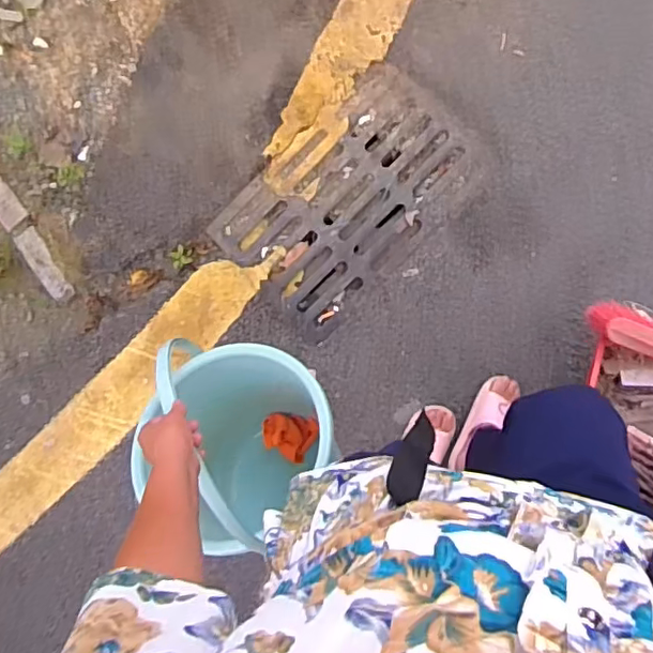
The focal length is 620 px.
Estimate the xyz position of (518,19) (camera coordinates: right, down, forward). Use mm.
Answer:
(432, -690, 1391)

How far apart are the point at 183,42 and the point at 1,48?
0.441m

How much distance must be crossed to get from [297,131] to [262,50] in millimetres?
215

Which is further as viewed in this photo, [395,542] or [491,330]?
[491,330]

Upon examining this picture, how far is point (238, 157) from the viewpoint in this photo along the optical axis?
1.472 meters

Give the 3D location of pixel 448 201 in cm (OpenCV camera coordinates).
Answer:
(28.2, -29.0, 143.6)

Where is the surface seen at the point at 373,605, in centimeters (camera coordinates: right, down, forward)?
(2.1, 12.6, 28.0)

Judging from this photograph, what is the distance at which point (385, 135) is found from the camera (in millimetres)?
1468

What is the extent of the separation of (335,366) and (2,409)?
828 millimetres

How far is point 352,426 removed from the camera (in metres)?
1.405

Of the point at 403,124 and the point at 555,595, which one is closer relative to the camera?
the point at 555,595

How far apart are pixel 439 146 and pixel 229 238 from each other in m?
0.545

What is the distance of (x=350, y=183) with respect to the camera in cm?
147.8

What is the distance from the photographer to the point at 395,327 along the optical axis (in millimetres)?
1414

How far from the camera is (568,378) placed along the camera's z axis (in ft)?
4.404

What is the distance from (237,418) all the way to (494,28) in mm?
1039

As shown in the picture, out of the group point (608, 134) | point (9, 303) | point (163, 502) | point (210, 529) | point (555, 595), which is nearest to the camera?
point (555, 595)

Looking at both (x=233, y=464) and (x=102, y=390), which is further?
(x=102, y=390)

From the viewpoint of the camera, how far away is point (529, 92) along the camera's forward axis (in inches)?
54.87

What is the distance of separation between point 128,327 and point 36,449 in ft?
1.172

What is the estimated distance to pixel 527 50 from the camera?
1389mm

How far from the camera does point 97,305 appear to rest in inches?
60.15

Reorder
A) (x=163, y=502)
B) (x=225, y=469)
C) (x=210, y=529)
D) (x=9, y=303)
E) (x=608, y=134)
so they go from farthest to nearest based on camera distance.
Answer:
(x=9, y=303) → (x=608, y=134) → (x=225, y=469) → (x=210, y=529) → (x=163, y=502)
